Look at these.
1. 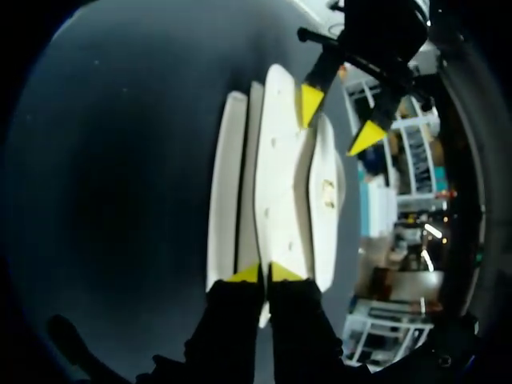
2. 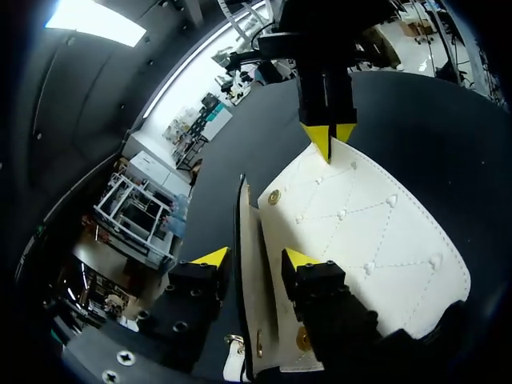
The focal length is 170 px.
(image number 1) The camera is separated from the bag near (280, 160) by 4.7 inches.
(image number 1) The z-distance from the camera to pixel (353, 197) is 15.0 inches.
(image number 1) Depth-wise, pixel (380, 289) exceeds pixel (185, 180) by 121.9 inches.
